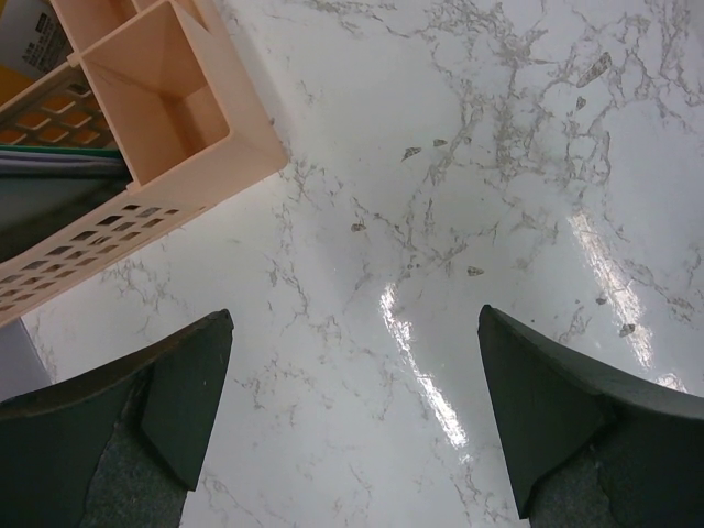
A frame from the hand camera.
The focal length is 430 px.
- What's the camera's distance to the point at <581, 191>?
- 278 mm
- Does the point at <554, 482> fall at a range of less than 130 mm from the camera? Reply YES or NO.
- YES
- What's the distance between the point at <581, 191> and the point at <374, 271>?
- 146 mm
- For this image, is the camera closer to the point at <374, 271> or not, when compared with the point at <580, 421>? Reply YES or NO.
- NO
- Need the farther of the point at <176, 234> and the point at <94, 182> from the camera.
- The point at <176, 234>
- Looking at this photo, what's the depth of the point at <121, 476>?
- 80 mm
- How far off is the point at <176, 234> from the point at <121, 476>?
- 274 mm
